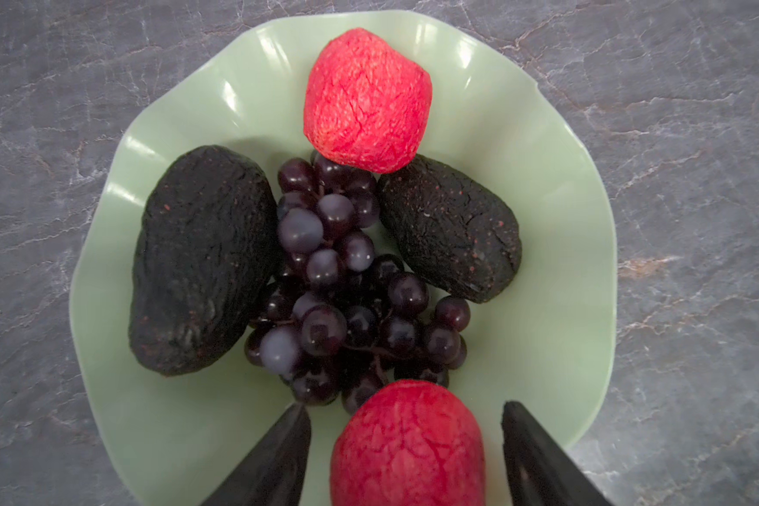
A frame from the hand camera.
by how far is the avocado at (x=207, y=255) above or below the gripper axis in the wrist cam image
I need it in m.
up 0.037
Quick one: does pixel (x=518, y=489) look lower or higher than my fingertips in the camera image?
lower
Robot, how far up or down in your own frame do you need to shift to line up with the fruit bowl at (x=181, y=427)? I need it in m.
down 0.026
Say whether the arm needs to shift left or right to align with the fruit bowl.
left
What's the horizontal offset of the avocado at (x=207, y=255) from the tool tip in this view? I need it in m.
left 0.072
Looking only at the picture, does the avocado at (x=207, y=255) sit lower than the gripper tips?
no
